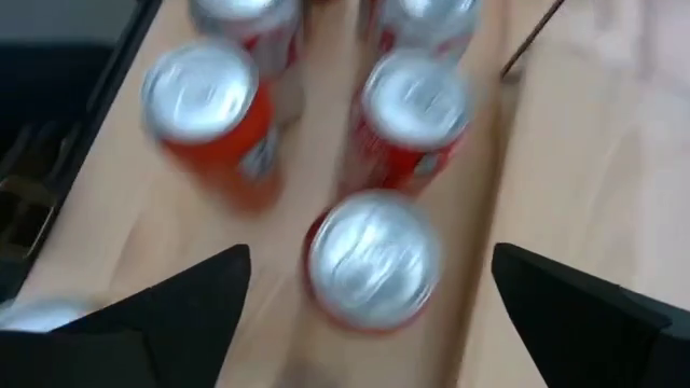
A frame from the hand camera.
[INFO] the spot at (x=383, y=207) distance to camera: 15.4 centimetres
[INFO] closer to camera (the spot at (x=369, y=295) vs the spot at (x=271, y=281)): the spot at (x=369, y=295)
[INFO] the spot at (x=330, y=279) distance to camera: 14.3 centimetres
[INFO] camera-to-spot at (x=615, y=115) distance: 27.2 centimetres
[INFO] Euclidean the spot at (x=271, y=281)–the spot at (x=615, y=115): 29.7 centimetres
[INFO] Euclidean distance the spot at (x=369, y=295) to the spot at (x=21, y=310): 12.5 centimetres
